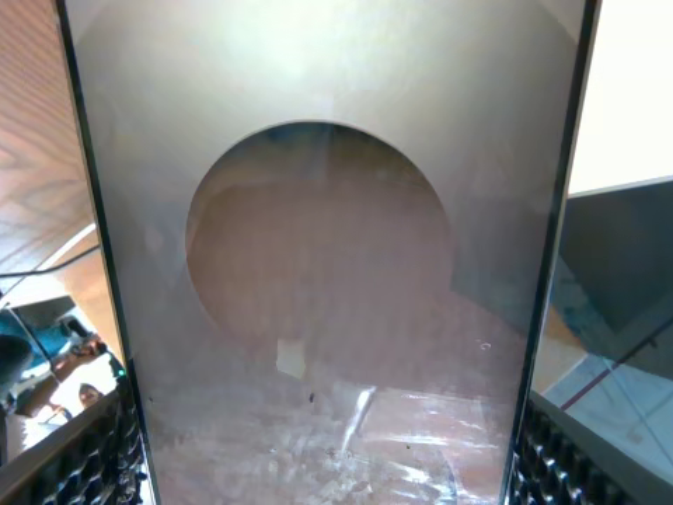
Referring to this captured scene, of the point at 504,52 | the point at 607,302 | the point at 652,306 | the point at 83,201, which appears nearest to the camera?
the point at 504,52

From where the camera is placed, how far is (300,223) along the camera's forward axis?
7.6 centimetres

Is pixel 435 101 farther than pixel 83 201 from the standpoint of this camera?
No

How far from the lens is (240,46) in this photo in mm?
67

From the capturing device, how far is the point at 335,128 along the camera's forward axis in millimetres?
71

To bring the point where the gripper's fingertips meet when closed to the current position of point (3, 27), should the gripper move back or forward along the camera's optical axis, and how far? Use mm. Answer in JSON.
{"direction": "forward", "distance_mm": 120}

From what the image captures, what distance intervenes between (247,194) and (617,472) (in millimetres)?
67

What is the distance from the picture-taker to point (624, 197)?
712mm

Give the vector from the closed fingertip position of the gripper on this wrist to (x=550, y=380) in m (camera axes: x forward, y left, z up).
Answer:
(0.899, -0.470, -0.248)

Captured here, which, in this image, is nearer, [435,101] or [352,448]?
[435,101]

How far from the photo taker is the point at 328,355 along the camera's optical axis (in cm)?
8.3

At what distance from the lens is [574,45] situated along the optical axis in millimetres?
65

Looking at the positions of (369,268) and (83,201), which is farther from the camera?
(83,201)

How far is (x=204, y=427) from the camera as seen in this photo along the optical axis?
9.0cm

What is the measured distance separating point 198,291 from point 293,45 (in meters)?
0.043

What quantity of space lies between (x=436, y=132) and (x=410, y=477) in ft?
0.224

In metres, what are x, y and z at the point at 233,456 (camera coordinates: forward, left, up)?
(0.092, 0.021, -0.041)

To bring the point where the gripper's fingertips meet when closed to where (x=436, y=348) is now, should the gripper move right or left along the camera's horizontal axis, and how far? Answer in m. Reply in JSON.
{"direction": "right", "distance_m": 0.019}

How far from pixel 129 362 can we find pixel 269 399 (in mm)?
27

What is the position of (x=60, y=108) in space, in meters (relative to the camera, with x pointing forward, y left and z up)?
(0.307, 0.187, 0.098)

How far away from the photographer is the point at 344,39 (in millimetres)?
67

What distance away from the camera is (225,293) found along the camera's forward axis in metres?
0.080

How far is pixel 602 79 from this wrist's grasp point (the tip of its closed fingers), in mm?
599

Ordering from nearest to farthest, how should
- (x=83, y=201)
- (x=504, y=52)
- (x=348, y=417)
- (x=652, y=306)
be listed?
(x=504, y=52), (x=348, y=417), (x=83, y=201), (x=652, y=306)

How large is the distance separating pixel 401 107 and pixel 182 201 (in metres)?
0.038

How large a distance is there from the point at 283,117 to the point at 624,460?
7.1cm

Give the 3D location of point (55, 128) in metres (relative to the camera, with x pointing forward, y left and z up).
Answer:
(0.325, 0.202, 0.089)
